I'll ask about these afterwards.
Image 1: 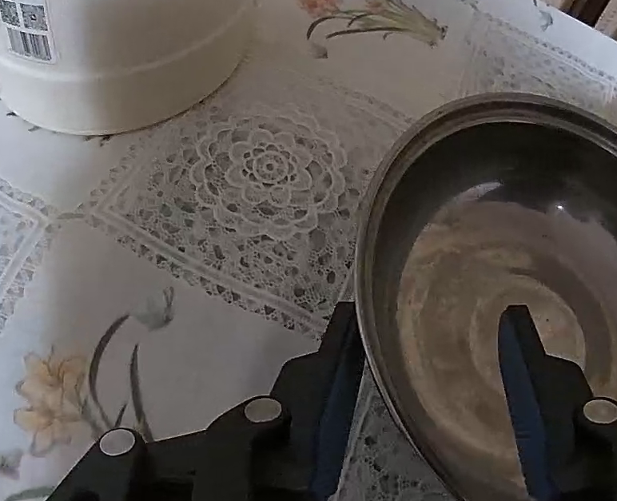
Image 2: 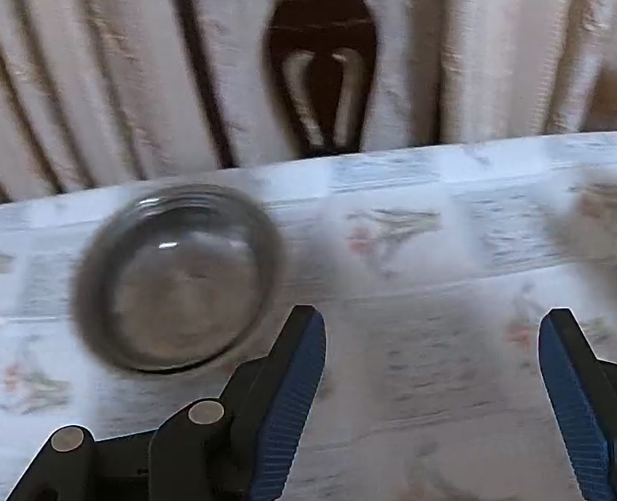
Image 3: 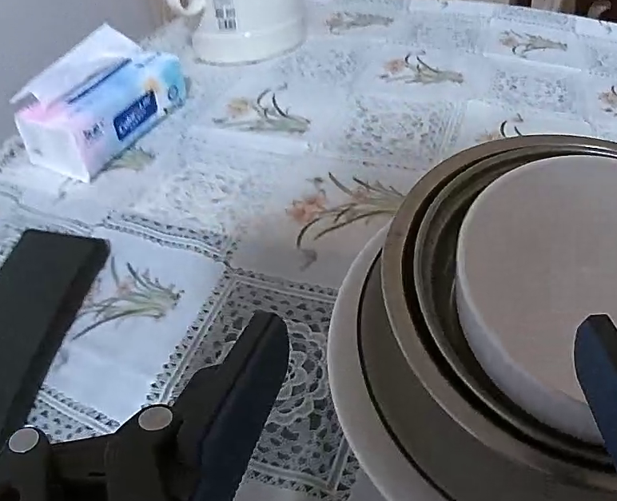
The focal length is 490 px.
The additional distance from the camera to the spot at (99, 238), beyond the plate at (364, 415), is 130 millimetres.
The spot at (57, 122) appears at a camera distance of 317 millimetres.
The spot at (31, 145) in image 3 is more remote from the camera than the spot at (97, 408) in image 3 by 140 millimetres.
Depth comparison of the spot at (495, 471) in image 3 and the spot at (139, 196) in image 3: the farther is the spot at (139, 196) in image 3.
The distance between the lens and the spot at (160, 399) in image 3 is 214 millimetres.
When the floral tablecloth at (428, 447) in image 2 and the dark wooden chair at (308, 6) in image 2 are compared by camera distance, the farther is the dark wooden chair.
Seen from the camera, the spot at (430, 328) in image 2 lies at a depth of 335 millimetres.
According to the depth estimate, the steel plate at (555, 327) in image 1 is 156 millimetres from the camera.
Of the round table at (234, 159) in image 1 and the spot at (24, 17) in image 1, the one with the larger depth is the round table at (234, 159) in image 1.
